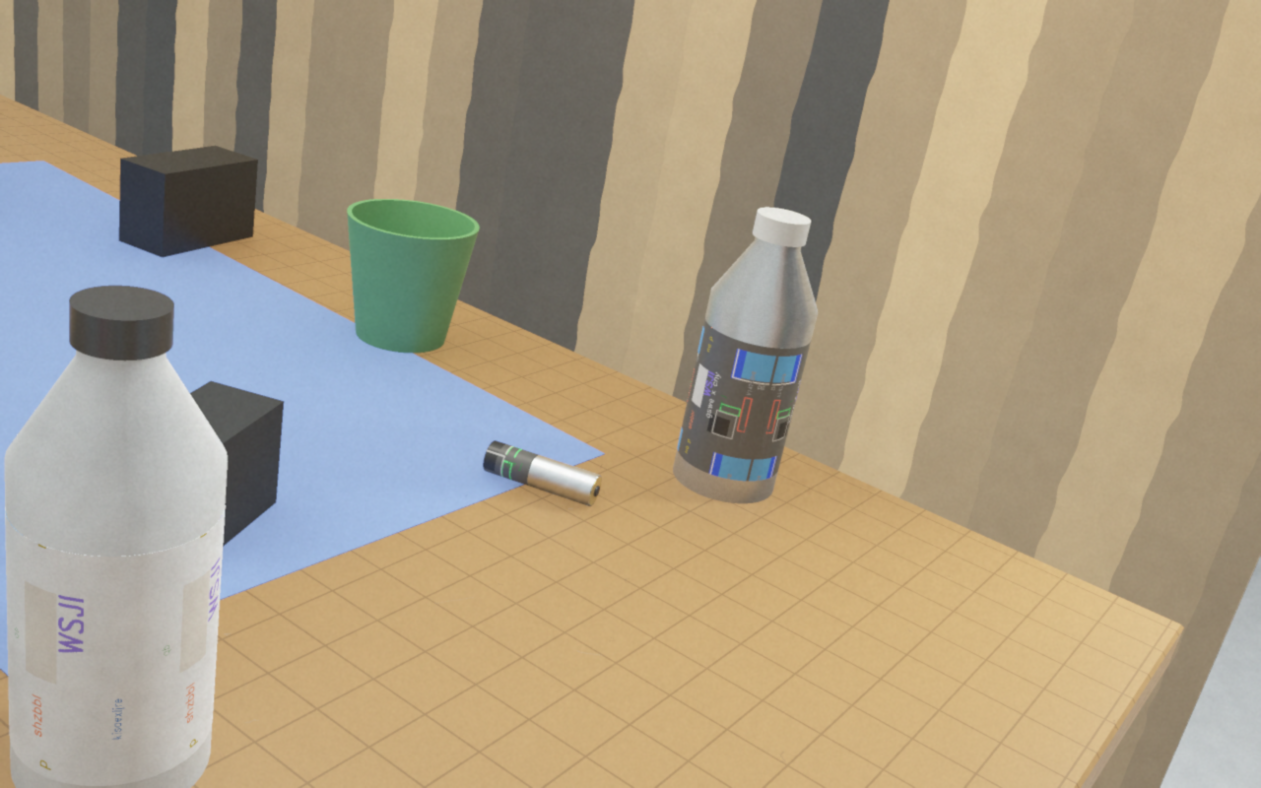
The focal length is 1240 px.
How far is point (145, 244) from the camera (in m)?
0.922
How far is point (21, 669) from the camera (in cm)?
40.0
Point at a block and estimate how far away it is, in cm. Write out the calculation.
Position in the image: (186, 199)
Edges: (119, 200), (254, 203)
Span in pixels = sqrt((254 - 119)^2 + (203 - 200)^2) = 135 px
True span: about 10.2 cm
Distance = focal length * true span / span in pixels = 1240 * 10.2 / 135 = 93.7 cm
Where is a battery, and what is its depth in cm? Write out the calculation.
Position in the image: (542, 473)
Edges: (484, 454), (598, 491)
Span in pixels = sqrt((598 - 484)^2 + (491 - 454)^2) = 120 px
True span: about 6.8 cm
Distance = focal length * true span / span in pixels = 1240 * 6.8 / 120 = 70.3 cm
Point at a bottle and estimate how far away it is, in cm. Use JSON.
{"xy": [113, 560], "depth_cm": 37.8}
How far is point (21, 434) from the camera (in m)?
0.384
